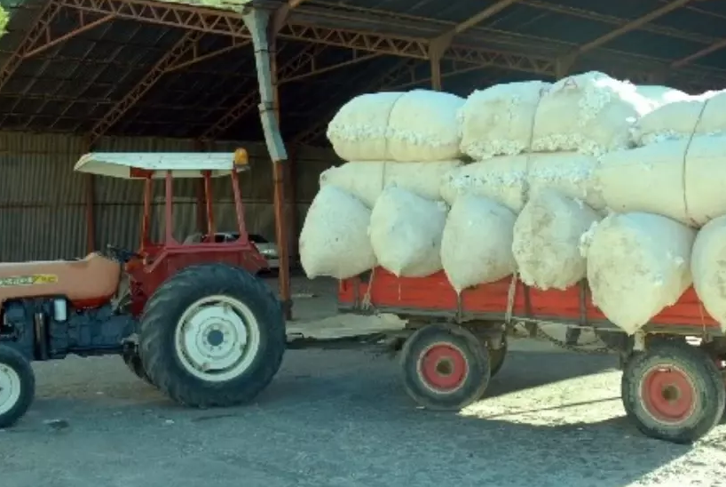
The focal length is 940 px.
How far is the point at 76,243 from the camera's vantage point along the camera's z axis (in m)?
25.7

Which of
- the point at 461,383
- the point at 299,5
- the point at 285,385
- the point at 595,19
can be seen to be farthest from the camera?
the point at 595,19

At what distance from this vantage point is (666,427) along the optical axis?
6.67 meters

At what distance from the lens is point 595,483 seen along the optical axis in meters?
5.78

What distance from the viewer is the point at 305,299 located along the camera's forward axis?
1954cm

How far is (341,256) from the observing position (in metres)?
8.18

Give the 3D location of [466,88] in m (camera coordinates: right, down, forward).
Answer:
(2.84, -4.25, 25.64)

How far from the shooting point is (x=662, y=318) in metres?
6.63

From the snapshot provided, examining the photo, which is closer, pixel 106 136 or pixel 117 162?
pixel 117 162

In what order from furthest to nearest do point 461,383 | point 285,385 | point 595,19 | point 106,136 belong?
point 106,136, point 595,19, point 285,385, point 461,383

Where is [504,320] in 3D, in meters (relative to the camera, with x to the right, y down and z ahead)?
(1.15, 0.63, 7.61)

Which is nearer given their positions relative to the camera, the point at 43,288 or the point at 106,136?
the point at 43,288

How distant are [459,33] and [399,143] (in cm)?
1006

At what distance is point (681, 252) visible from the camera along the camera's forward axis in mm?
6227

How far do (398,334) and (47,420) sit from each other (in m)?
3.22

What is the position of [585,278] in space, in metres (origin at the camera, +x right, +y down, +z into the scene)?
(1.67, 0.26, 7.00)

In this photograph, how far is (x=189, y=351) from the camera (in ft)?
27.1

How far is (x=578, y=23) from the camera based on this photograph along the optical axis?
1858 centimetres

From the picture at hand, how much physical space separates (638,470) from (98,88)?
62.7 ft

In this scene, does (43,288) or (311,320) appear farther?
(311,320)

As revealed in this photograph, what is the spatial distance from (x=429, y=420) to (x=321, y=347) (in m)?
5.00

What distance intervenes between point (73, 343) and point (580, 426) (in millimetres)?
4488

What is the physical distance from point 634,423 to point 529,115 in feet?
8.14
